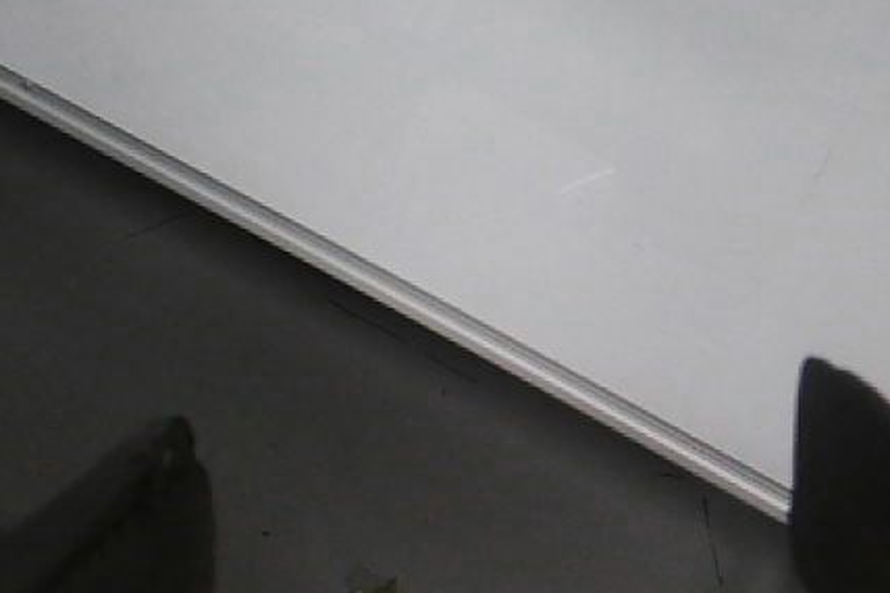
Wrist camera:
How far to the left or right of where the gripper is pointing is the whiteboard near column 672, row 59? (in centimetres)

7 right

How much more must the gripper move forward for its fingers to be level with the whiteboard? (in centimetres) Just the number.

27

